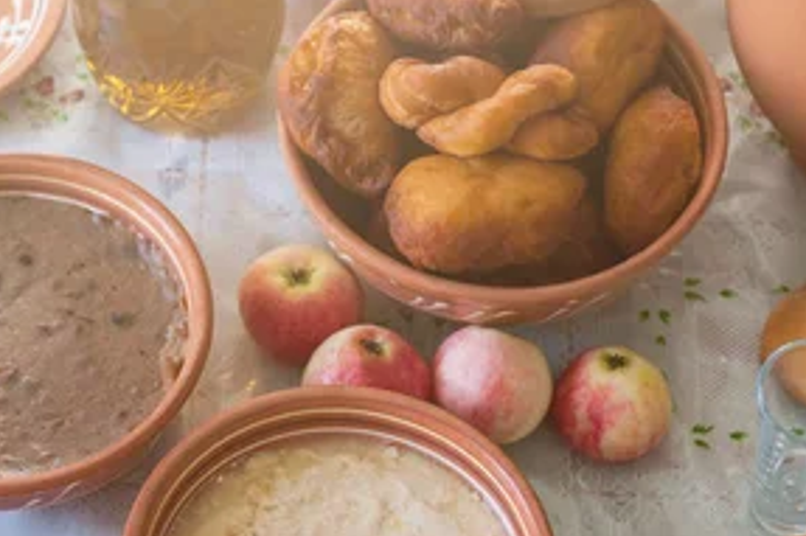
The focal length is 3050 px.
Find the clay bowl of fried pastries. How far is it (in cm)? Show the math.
Position in the image: (498, 136)
Endpoints: (279, 108), (723, 158)
Size in pixels = √((723 − 279)² + (158 − 108)²) = 447 px
Real size ≈ 20.0 cm
Depth = focal length × real size / size in pixels = 3050 × 20.0 / 447 = 136.5 cm
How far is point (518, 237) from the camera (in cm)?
134.3
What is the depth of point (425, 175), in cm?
134.5
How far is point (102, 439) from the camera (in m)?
1.34
